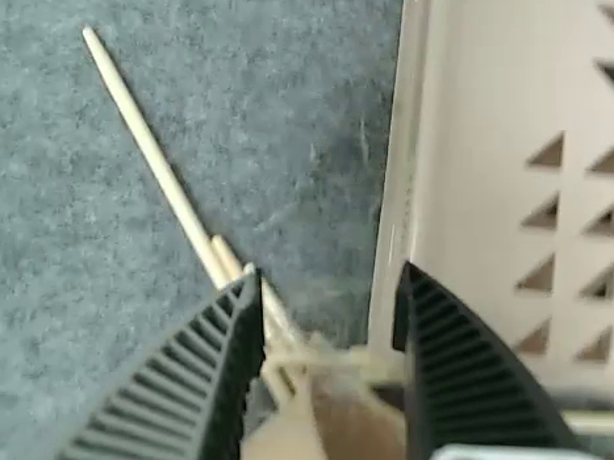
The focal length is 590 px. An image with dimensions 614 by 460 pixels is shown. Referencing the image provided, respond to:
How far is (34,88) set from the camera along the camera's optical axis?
0.227 meters

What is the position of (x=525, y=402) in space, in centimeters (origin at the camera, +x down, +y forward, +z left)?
(2.7, 9.1, -3.4)

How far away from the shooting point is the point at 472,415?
3.52 inches

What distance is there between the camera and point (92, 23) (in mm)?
230

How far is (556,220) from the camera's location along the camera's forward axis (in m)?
0.172

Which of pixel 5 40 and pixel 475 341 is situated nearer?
pixel 475 341

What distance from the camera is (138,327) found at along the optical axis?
0.216 metres

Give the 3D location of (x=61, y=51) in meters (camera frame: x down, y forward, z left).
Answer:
(-0.068, 0.229, 0.093)

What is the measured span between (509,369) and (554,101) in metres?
0.105

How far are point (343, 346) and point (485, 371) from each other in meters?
0.121

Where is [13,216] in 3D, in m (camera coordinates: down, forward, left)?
(-0.005, 0.222, 0.107)

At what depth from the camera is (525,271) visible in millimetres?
171

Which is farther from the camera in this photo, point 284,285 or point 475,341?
point 284,285

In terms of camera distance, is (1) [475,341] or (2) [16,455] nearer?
(1) [475,341]

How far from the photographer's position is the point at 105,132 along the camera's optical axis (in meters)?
0.225

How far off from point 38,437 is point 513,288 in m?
0.168

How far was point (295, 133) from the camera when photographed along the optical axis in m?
0.224

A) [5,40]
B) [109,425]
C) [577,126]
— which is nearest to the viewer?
[109,425]

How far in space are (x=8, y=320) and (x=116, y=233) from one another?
0.047 metres

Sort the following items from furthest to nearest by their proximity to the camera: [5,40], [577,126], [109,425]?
[5,40]
[577,126]
[109,425]

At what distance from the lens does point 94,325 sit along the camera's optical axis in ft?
0.710

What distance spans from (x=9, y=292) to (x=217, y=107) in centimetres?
10.0
